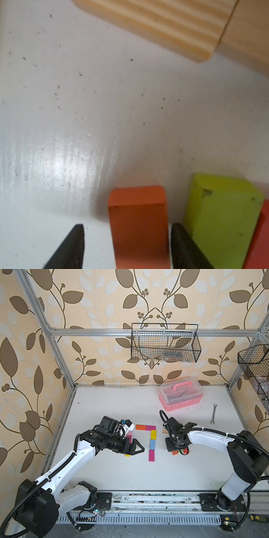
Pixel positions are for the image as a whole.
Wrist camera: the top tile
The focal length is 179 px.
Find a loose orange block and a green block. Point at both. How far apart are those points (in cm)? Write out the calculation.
Loose orange block: pixel (139, 226), depth ~ 8.4 cm
Green block: pixel (223, 212), depth ~ 8.8 cm
Difference in the image plane ~ 4.1 cm
Depth difference = 8.8 - 8.4 = 0.4 cm
Total distance = sqrt(difference in the image plane**2 + depth difference**2) = sqrt(4.1**2 + 0.4**2) = 4.1 cm
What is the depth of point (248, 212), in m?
0.087
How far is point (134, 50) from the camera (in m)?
0.087
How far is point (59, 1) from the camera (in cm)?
8.3
